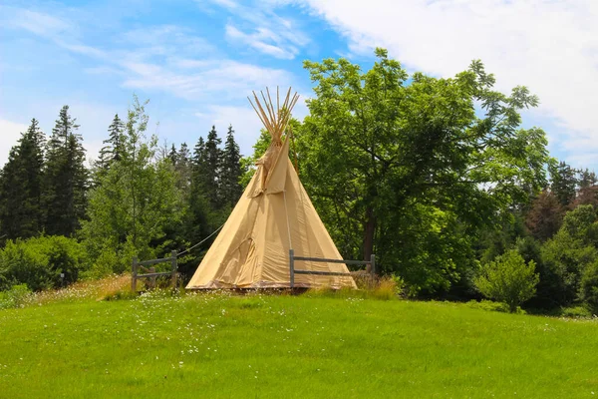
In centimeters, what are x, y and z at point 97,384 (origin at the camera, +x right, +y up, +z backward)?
(-306, -280, -896)

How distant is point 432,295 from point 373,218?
26.2m

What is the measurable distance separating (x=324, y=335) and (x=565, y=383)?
4.63 metres

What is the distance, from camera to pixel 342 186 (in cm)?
2967

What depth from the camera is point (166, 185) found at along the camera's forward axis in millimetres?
31203

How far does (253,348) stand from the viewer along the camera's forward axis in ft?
36.8

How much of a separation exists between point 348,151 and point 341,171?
1094 millimetres

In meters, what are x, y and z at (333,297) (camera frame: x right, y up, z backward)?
(0.98, -2.80, -16.88)

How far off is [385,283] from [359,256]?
1258 centimetres

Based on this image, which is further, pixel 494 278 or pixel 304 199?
pixel 494 278

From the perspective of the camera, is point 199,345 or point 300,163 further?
point 300,163

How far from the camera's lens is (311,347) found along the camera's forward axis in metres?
11.4

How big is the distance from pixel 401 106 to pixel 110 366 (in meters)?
20.3

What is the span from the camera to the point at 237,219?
65.0ft

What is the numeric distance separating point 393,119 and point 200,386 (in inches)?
789

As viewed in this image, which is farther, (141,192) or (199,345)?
(141,192)

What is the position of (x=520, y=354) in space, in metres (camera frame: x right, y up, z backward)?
(4.34, -3.03, -11.56)

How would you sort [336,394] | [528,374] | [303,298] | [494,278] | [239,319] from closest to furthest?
[336,394]
[528,374]
[239,319]
[303,298]
[494,278]

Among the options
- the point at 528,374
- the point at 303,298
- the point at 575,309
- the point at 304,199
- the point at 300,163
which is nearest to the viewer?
the point at 528,374

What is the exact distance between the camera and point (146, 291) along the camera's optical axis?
17.7m

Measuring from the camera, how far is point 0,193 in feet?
172

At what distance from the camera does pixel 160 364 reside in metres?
10.0

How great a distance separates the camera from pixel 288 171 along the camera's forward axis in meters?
20.7
